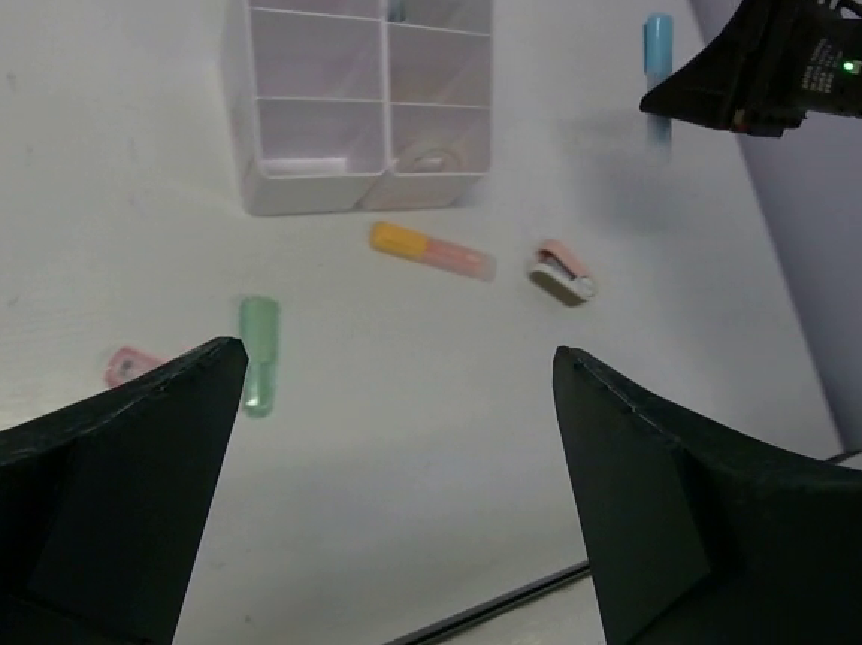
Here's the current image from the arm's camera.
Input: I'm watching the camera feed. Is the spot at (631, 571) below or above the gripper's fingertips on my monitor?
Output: Below
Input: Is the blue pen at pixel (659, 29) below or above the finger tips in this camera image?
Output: Above
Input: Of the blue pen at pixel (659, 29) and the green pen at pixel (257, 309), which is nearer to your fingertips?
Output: The green pen
